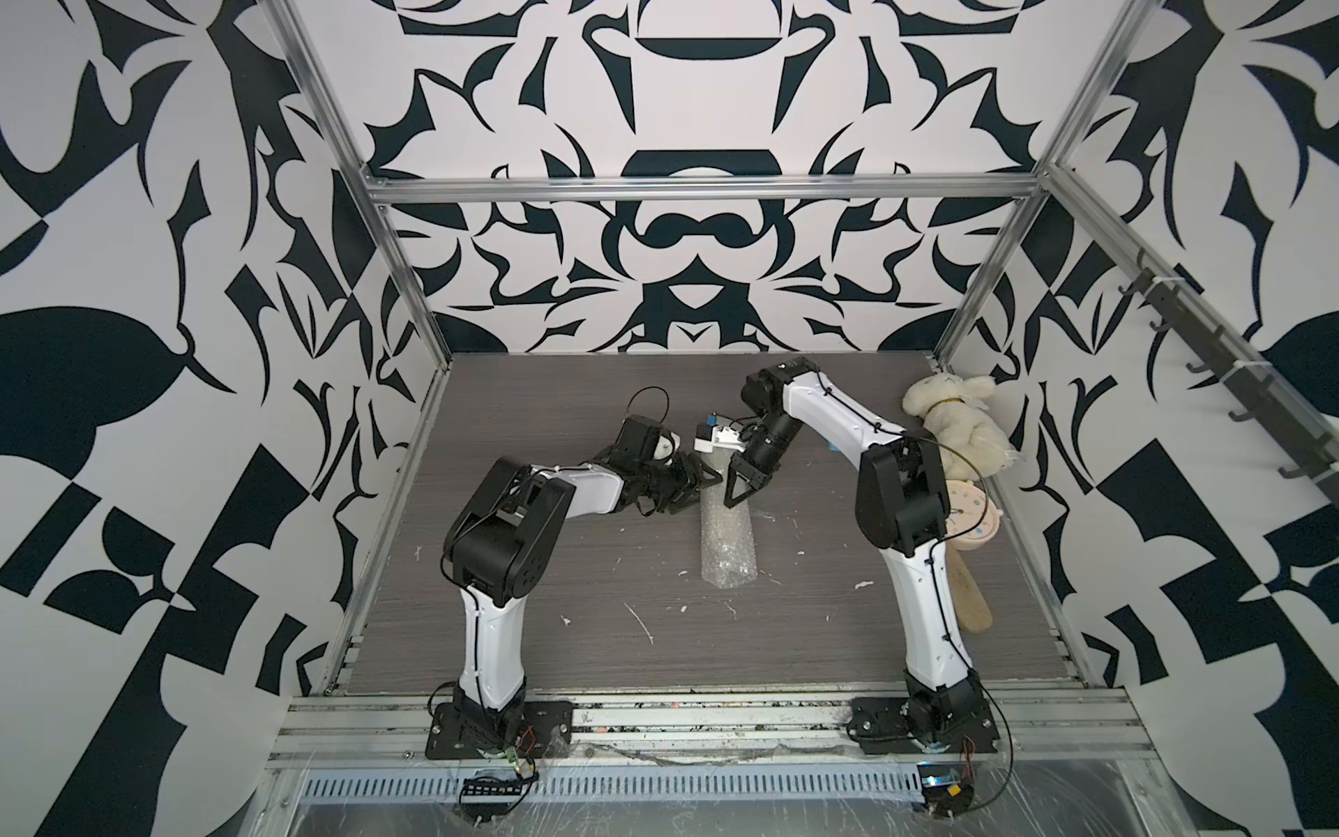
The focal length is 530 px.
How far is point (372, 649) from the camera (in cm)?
83.9
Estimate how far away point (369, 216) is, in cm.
97.0
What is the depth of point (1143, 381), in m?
0.75
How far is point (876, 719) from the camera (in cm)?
75.7
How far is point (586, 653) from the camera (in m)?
0.83
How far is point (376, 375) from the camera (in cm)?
101.2
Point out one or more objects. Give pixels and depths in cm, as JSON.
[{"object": "aluminium frame", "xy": [337, 764], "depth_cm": 72.6}]
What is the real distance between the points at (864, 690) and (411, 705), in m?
0.68
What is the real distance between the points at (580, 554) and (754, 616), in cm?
31.4
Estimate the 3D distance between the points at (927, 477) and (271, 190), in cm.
95.2
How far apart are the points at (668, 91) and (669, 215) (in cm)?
21.8
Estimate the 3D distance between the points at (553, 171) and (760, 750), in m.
0.97
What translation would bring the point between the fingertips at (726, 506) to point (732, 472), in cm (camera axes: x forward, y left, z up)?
-2.9, -0.7, 6.1
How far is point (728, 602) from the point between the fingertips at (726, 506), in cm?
15.7
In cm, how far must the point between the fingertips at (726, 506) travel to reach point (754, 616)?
18.2
